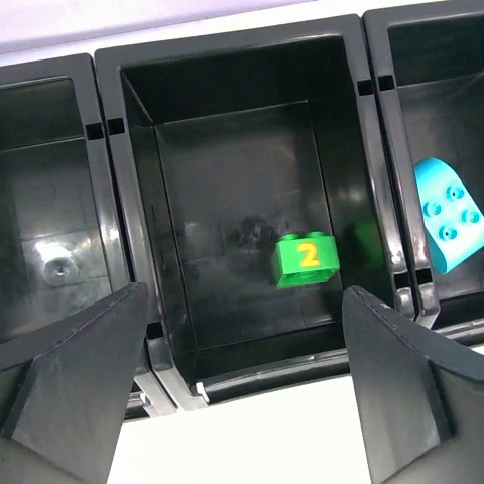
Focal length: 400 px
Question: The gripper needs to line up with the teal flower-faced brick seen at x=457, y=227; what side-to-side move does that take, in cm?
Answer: 11.1 cm to the right

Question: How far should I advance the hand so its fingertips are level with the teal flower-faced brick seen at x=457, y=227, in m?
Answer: 0.059 m

